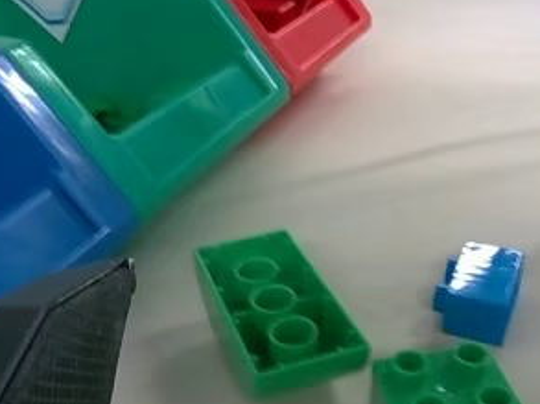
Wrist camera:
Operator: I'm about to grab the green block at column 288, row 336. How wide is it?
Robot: 3.3 cm.
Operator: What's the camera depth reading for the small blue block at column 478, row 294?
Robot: 22.0 cm.
